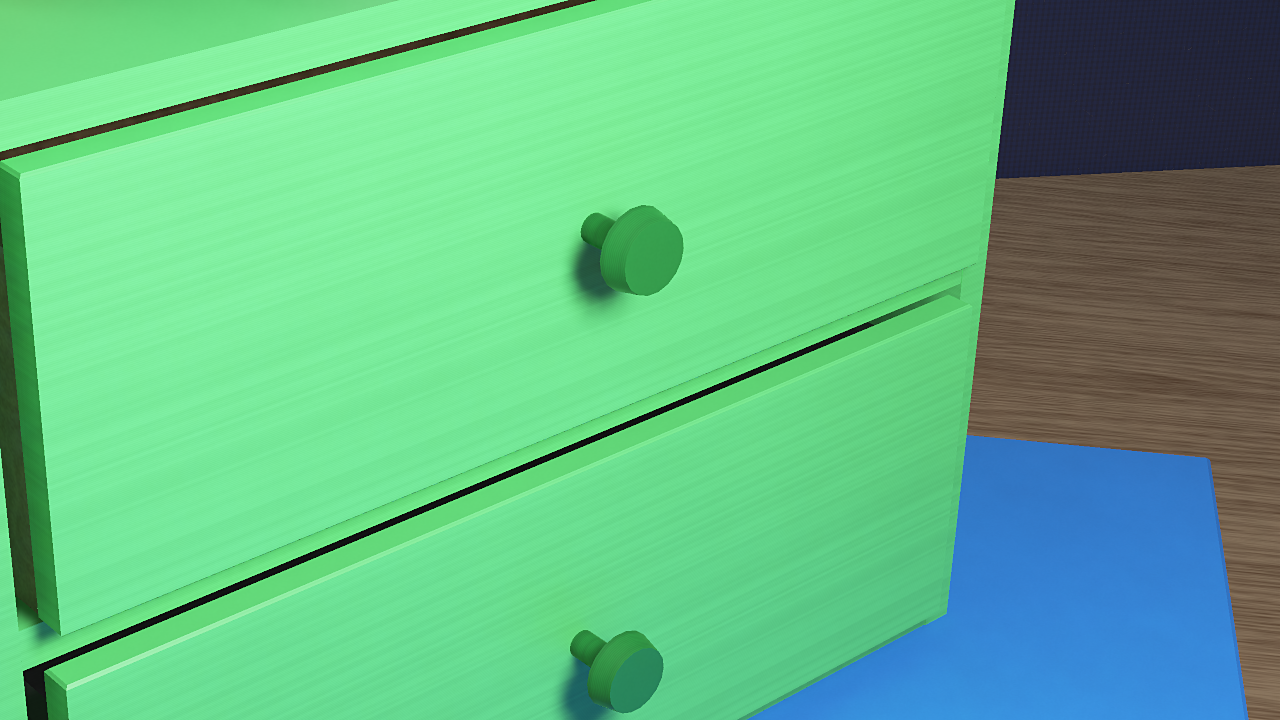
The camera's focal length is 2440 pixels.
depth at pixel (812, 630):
91.2 centimeters
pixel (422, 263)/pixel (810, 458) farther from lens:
Pixel (810, 458)
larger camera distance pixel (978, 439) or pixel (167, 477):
Pixel (978, 439)
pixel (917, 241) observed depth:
86.6 centimeters
